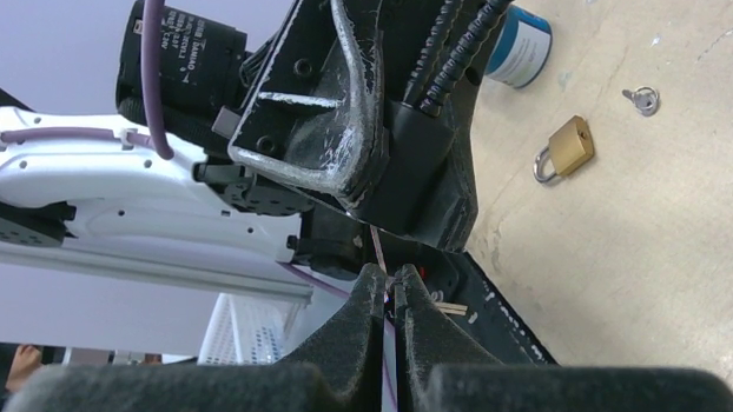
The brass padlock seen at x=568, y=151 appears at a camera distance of 38.4 centimeters.
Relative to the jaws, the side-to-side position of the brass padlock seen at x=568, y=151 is 13.1 centimeters to the right.
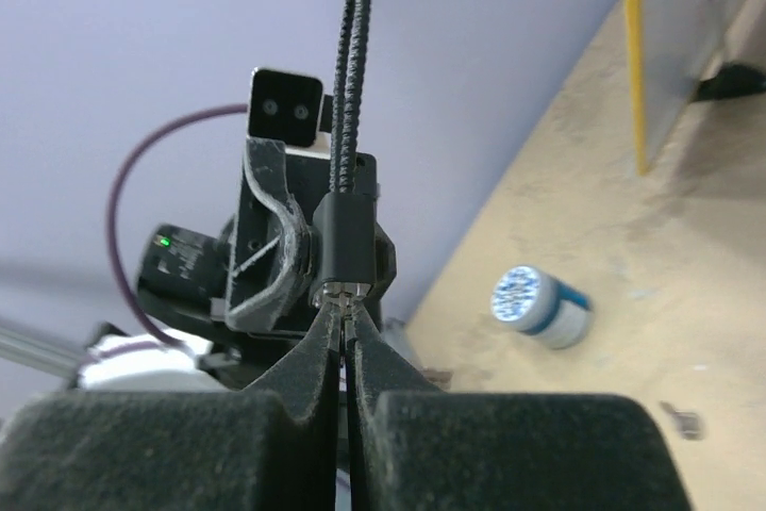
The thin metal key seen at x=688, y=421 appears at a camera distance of 33.0 centimeters.
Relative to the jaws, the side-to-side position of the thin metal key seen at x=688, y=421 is 24.8 centimeters to the right.
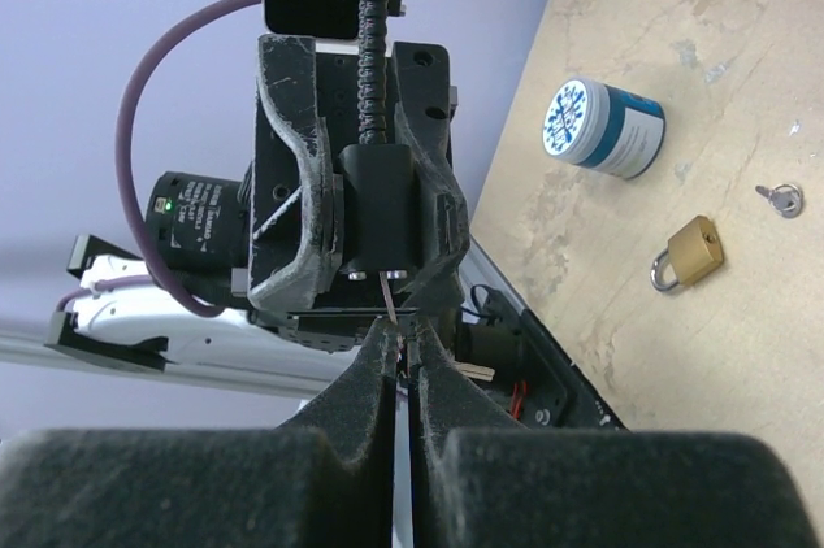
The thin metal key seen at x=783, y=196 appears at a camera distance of 32.2 centimeters.
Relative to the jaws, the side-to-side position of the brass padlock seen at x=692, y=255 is 18.5 centimeters to the right.
